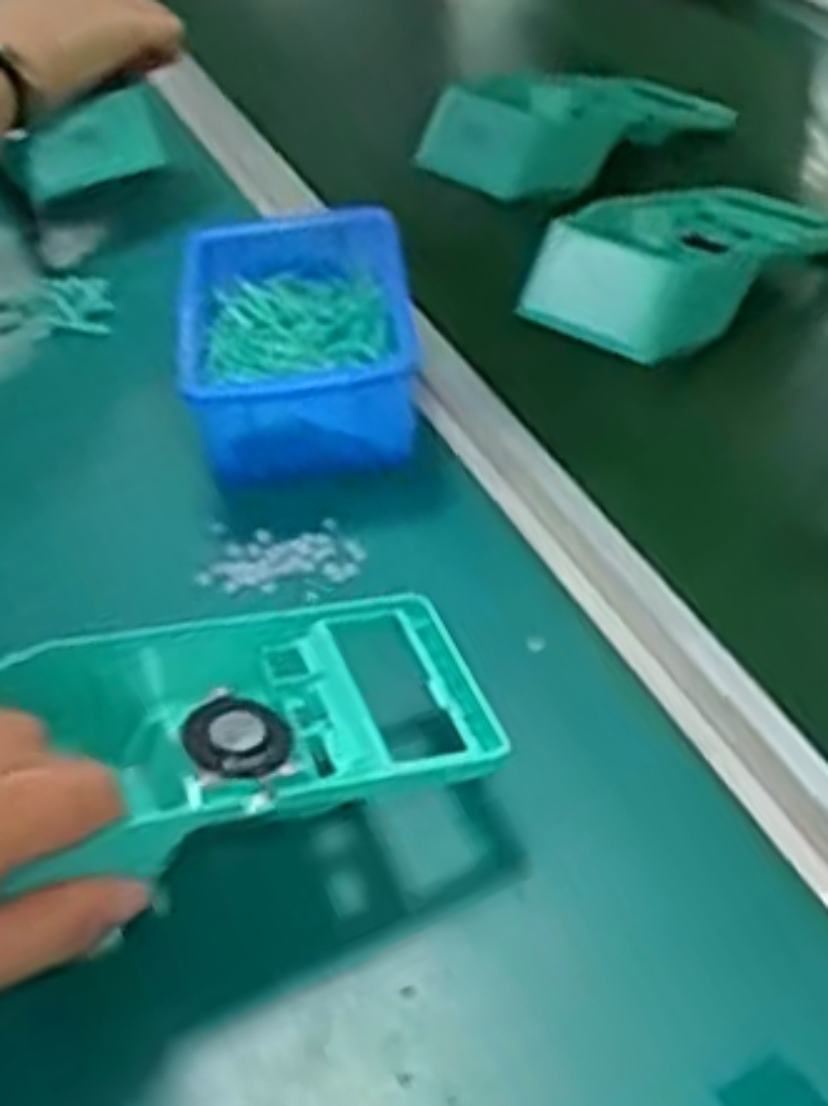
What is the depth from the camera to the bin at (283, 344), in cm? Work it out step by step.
Edges: (297, 215), (297, 477)
Real size across the view: about 11.8 cm
Size in pixels = 477 - 215 = 262 px
Focal length: about 1560 px
Depth = focal length * real size / size in pixels = 1560 * 11.8 / 262 = 70.3 cm
